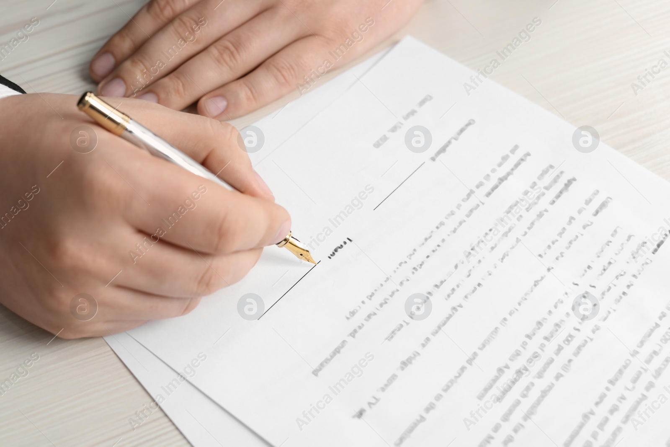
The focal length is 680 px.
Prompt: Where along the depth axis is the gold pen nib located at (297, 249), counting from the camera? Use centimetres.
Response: The depth is 30.6 centimetres.

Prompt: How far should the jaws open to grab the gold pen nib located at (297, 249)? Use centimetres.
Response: Around 0.6 centimetres across.

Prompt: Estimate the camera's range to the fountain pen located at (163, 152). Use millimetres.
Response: It's 274 millimetres away.

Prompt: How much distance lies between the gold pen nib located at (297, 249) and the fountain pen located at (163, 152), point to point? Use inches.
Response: I get 2.9 inches.

